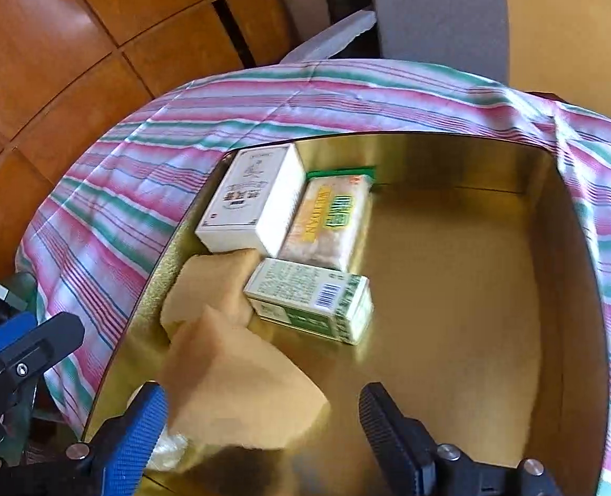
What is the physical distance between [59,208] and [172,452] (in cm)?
55.0

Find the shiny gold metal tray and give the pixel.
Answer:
(575, 351)

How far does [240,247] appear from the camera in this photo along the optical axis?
224 millimetres

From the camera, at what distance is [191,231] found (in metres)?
0.237

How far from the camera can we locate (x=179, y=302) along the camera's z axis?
20.4 cm

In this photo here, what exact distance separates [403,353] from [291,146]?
0.177m

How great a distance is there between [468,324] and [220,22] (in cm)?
115.8

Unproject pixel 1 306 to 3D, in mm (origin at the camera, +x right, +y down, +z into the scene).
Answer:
(-484, 73, 342)

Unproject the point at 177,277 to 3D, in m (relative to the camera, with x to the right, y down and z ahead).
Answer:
(-0.092, 0.020, 0.221)

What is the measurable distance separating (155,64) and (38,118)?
0.375 m

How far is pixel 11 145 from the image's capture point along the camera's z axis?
1.659 ft

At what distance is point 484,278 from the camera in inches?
7.77

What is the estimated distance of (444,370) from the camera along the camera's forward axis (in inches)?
6.67

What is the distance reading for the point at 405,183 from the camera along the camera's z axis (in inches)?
10.41

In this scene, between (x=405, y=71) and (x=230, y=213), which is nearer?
(x=230, y=213)

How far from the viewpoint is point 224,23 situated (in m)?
0.911

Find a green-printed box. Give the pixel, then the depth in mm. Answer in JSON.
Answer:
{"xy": [312, 301], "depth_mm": 182}

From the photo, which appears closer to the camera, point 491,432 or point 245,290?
point 491,432

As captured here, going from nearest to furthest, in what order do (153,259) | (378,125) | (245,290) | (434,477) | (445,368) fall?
(434,477) → (445,368) → (245,290) → (153,259) → (378,125)

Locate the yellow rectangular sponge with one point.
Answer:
(238, 393)

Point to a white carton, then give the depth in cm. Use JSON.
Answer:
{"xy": [251, 201], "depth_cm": 22.5}
